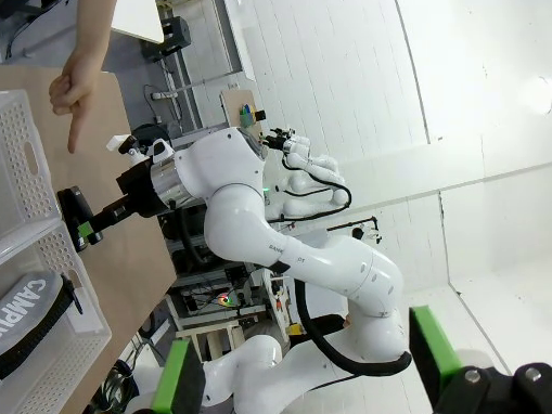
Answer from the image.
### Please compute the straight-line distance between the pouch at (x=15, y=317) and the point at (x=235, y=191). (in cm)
37.9 cm.

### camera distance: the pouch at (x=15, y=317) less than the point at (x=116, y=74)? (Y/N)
Y.

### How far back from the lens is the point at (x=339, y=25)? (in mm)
3391 mm.

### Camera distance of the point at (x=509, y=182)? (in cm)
355.8 cm.

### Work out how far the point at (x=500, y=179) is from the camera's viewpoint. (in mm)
3563 mm.

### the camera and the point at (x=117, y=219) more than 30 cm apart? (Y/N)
Y.

